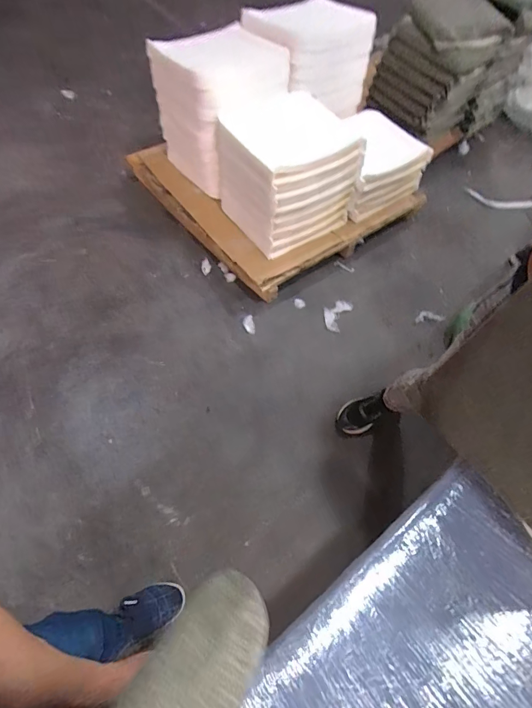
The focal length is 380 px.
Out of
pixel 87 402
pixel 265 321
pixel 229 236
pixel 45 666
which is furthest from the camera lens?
pixel 229 236

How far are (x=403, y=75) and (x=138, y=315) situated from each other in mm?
1695

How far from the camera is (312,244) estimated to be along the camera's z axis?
5.439 feet

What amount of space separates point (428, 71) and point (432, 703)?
230.1 centimetres

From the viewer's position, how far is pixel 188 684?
0.695 feet

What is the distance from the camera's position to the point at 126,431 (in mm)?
1309

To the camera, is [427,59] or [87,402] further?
[427,59]

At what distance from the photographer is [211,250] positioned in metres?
1.76

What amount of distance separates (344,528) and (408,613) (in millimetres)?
608

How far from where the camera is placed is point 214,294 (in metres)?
1.67

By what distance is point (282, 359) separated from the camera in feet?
5.06

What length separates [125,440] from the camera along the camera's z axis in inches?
50.89

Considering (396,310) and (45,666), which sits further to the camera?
(396,310)

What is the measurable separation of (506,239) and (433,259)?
45.4 cm

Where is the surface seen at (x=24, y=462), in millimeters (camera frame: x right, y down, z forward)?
(-809, 363, 1261)

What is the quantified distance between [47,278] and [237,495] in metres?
1.25

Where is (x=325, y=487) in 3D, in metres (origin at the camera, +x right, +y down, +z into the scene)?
(0.196, 0.442, 1.246)

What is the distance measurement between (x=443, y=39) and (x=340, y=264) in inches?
43.17

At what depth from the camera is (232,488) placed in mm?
1239

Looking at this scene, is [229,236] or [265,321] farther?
[229,236]

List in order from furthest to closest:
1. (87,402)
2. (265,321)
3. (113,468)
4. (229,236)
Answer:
1. (229,236)
2. (265,321)
3. (87,402)
4. (113,468)

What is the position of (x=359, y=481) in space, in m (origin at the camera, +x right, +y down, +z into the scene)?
(0.308, 0.421, 1.245)

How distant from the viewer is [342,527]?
1165 millimetres
